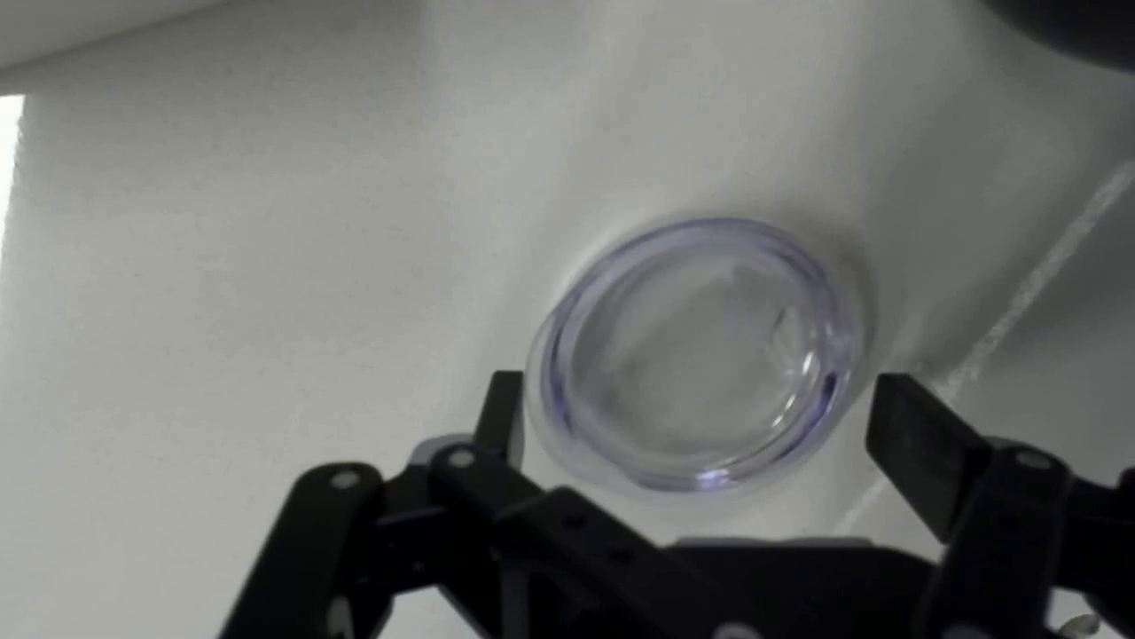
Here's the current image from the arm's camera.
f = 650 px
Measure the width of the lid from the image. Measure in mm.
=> 89 mm
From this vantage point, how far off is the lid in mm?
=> 175 mm
